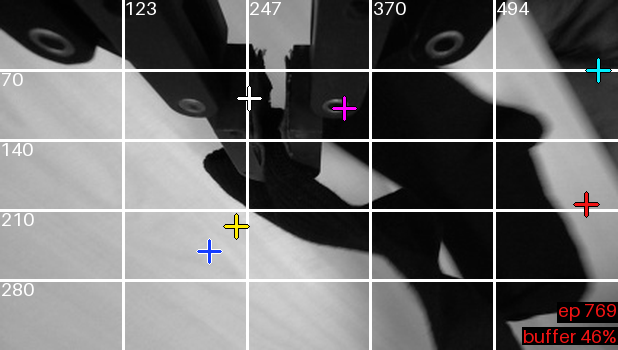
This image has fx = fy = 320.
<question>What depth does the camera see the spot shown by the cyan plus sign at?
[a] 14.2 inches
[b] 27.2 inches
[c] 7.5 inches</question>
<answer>c</answer>
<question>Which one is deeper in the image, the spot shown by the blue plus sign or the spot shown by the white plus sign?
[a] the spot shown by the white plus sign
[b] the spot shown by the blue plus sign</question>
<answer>b</answer>
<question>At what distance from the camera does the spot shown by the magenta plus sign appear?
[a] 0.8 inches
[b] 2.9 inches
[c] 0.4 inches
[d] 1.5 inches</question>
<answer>b</answer>
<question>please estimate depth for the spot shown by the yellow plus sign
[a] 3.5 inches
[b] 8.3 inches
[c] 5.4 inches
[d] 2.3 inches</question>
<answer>b</answer>
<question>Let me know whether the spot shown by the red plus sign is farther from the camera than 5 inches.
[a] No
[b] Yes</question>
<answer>b</answer>
